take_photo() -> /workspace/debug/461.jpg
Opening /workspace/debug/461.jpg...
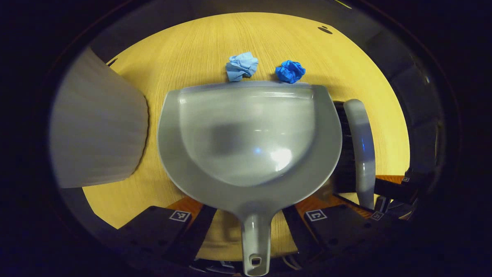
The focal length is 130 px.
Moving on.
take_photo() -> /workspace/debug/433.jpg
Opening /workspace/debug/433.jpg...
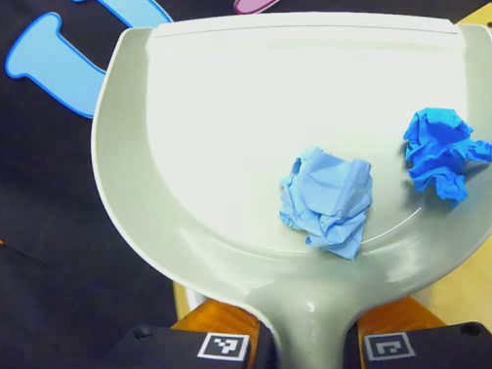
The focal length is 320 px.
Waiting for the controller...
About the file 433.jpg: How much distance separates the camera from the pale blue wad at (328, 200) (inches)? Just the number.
4.8
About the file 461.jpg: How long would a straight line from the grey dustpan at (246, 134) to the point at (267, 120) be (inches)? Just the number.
1.1
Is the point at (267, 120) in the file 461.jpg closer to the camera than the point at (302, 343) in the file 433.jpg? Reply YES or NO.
NO.
